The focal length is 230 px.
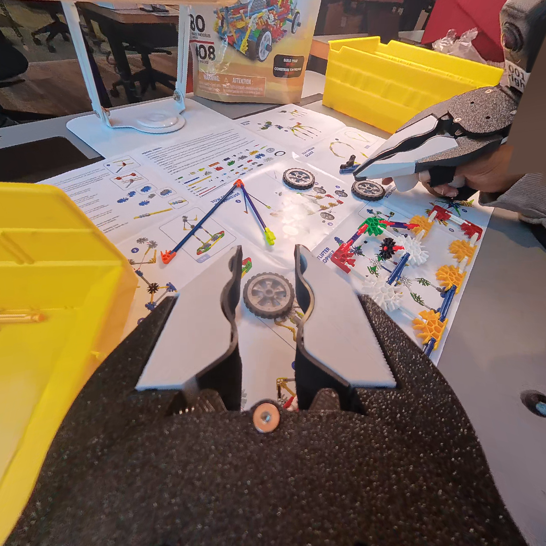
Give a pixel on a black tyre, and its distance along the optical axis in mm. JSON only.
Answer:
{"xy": [268, 295], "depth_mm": 201}

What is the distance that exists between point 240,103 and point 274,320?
1.620ft

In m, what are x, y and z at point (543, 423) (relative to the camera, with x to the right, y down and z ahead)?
(0.198, 0.110, 0.168)

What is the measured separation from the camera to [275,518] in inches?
1.53

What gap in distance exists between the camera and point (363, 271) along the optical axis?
0.784 feet

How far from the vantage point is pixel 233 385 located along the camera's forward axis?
6.22 inches

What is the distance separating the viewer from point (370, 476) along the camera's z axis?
4.4cm

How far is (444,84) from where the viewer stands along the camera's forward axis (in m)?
0.367

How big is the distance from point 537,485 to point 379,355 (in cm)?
18.9

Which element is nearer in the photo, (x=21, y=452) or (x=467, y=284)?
(x=21, y=452)

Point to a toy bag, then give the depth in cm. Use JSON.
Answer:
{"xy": [251, 50], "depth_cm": 42.0}

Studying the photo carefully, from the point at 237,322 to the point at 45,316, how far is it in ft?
0.472

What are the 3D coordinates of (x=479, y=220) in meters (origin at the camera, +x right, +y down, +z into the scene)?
(0.283, -0.072, 0.314)

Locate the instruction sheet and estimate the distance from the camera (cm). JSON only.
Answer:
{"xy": [206, 153], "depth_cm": 34.4}

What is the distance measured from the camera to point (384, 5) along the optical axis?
8.367 feet

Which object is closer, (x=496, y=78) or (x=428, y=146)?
(x=428, y=146)

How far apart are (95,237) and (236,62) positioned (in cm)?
47.5

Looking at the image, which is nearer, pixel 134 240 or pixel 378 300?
pixel 378 300

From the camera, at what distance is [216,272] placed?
109 millimetres

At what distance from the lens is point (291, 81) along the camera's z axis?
47.5 cm
